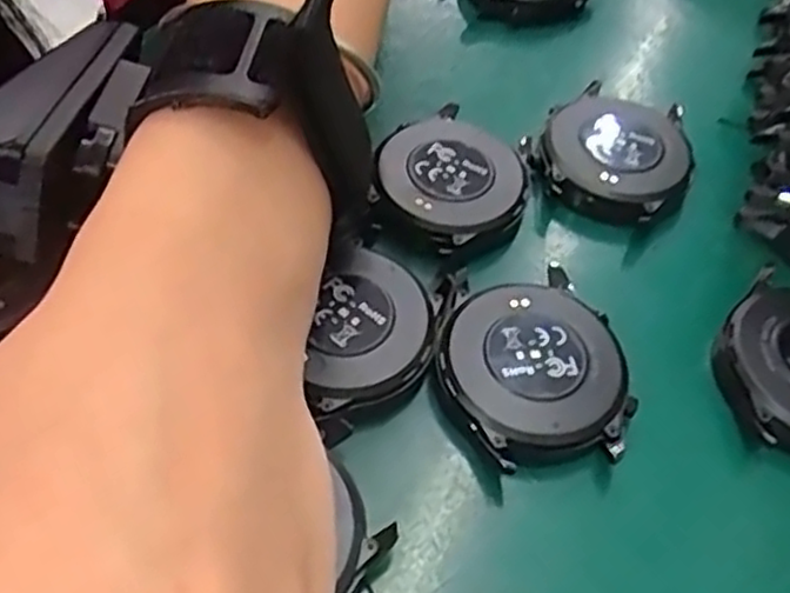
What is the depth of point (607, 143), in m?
0.245
